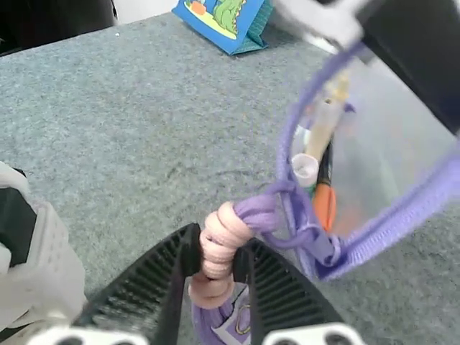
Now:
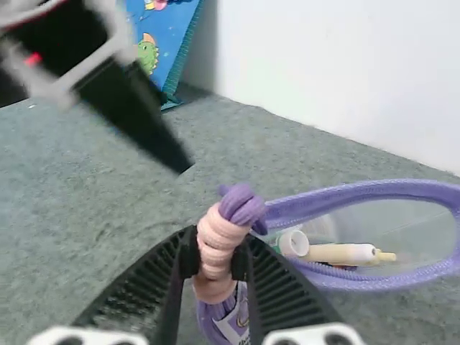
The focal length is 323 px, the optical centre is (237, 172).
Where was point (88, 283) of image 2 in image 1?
[156, 217]
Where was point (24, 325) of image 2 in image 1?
[96, 243]
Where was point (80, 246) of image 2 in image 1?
[152, 180]
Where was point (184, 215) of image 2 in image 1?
[257, 166]
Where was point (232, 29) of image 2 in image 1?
out of view
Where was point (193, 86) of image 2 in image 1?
[282, 30]
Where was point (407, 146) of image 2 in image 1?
out of view
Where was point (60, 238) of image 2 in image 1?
[135, 168]
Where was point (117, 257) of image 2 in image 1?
[185, 197]
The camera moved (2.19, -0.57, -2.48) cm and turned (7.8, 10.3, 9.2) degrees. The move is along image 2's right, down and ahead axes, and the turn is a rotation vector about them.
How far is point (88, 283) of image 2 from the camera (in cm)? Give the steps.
Same point in image 1: (156, 217)
Lens distortion: small
Without the rotation = (156, 217) rotated by (-7.8, -10.3, -9.2) degrees = (100, 286)
Parallax in x = 100 - 88 = 12 px
Pixels from centre = 100 - 237 = -137 px
Depth = (focal length · move right - pixels from centre · move ahead) / parallax = (323 · 2.19 - (-137) · (-2.48)) / 12 = (707.37 - 339.76) / 12 = 367.61 / 12 = 30.6 cm
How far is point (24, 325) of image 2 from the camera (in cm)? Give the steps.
Same point in image 1: (96, 243)
Lens distortion: small
Without the rotation = (96, 243) rotated by (-7.8, -10.3, -9.2) degrees = (31, 331)
Parallax in x = 31 - 24 = 7 px, too small to triangulate
Estimated depth ≈ 28.2 cm
